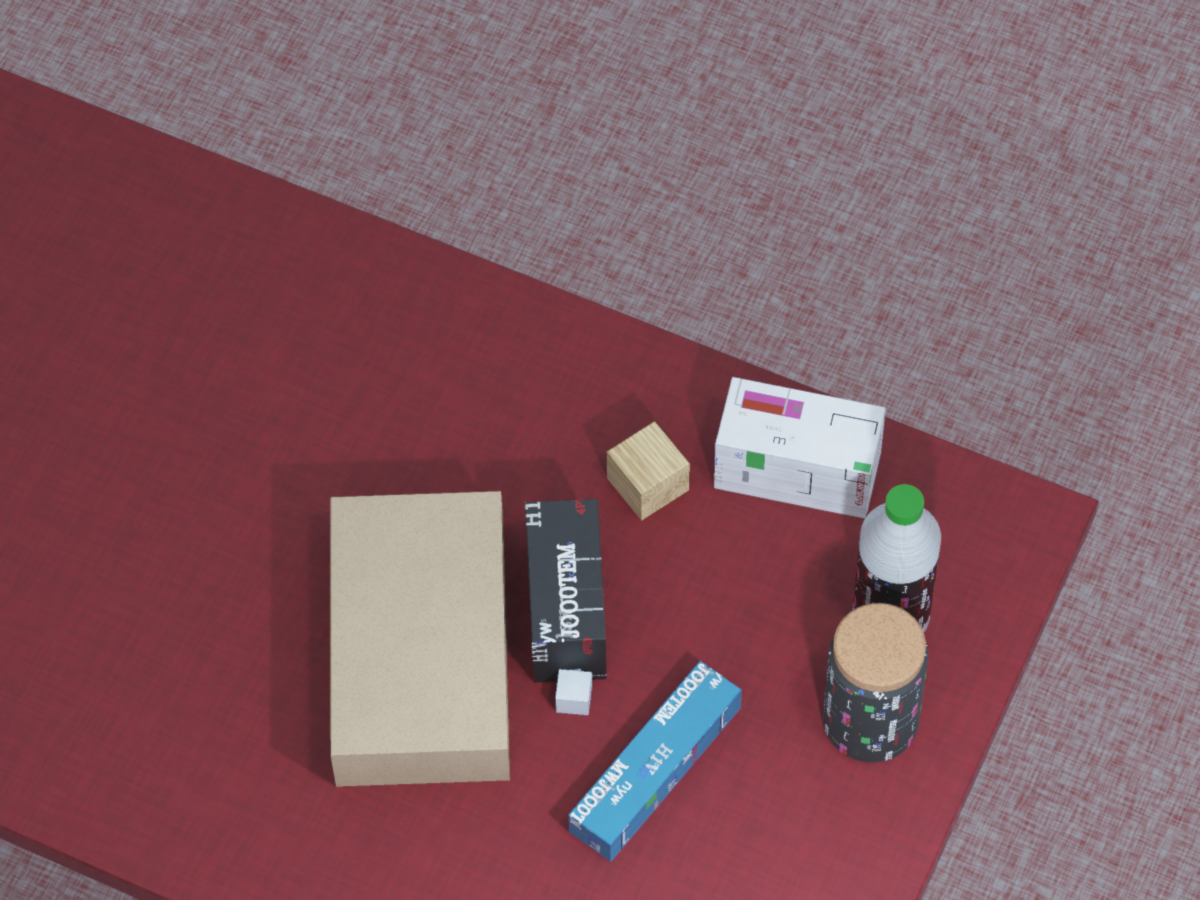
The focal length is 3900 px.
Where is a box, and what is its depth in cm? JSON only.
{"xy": [655, 761], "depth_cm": 314.4}
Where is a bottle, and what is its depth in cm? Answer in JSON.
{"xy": [899, 555], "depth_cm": 310.0}
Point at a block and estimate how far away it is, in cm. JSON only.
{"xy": [648, 470], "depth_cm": 325.7}
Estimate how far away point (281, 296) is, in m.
3.399
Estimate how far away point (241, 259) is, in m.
3.418
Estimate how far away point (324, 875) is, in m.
3.140
